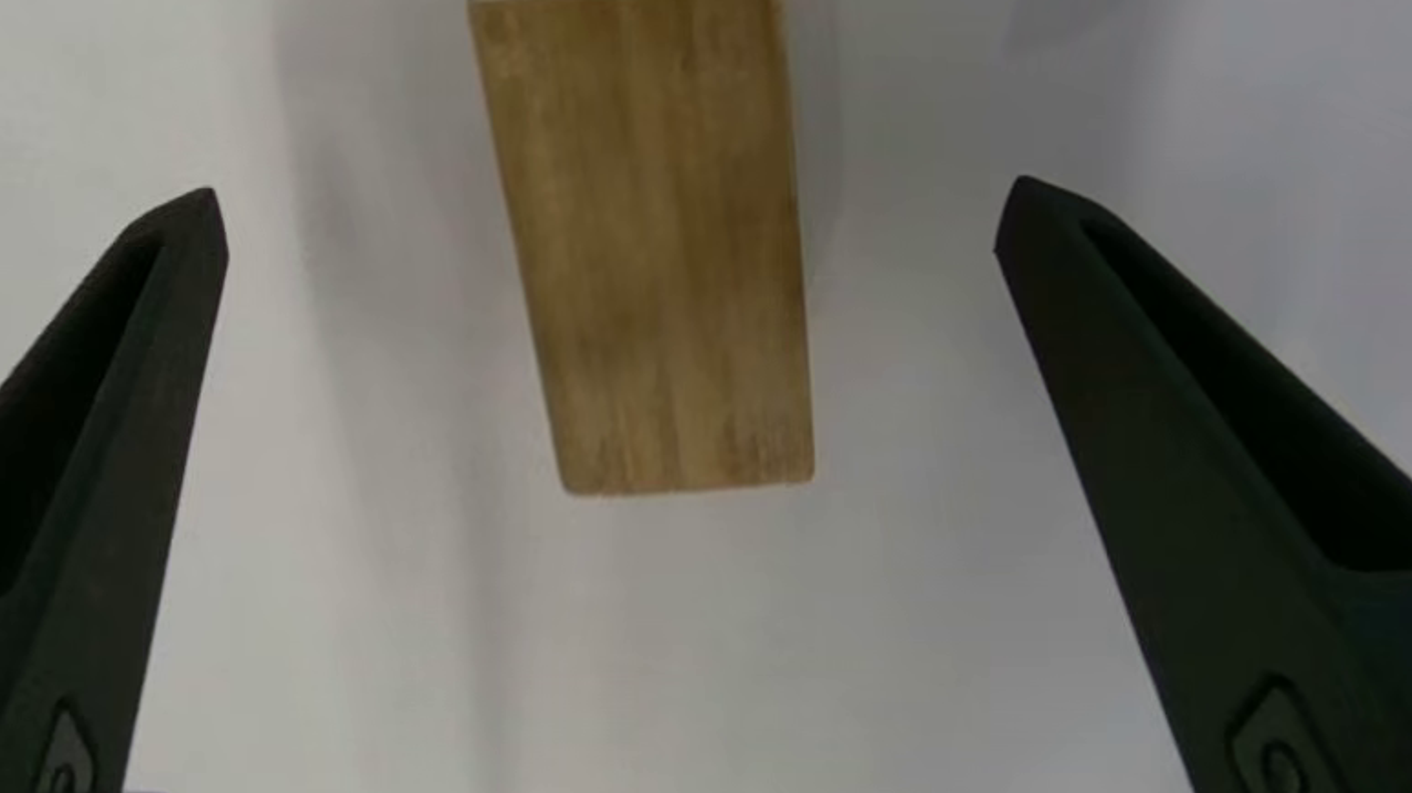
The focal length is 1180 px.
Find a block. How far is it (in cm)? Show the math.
Position in the image: (623, 2)
Opposite edges: (508, 210), (795, 186)
Size in the image = √((795 − 508)² + (210 − 186)²) = 288 px
Physical size ≈ 2.7 cm
Distance = focal length × physical size / size in the image = 1180 × 2.7 / 288 = 11.1 cm
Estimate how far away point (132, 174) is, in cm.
15.4
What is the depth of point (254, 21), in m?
0.141
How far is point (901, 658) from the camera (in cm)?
18.1
